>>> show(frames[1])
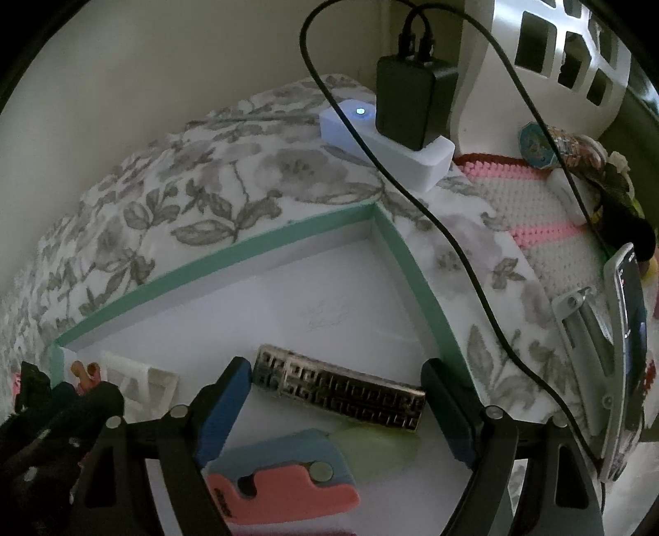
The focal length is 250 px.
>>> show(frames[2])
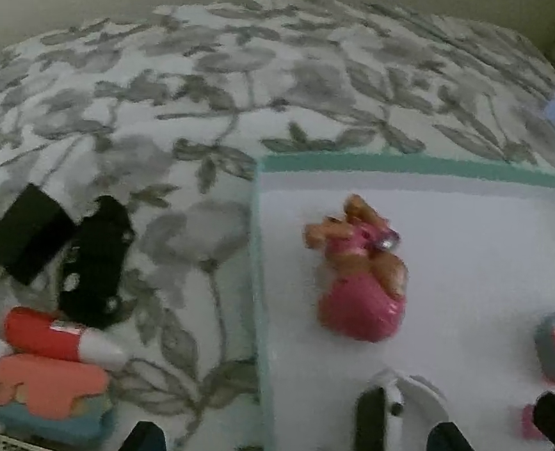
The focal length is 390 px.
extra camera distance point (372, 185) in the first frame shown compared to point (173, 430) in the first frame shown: 4.8 in
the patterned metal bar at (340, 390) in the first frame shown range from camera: 4.2 in
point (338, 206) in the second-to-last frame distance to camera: 6.9 in
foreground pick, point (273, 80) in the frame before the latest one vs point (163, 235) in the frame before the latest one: point (163, 235) in the frame before the latest one
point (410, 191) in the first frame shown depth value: 7.0 in
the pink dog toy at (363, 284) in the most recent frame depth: 6.7 in
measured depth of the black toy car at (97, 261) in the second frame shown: 7.6 in
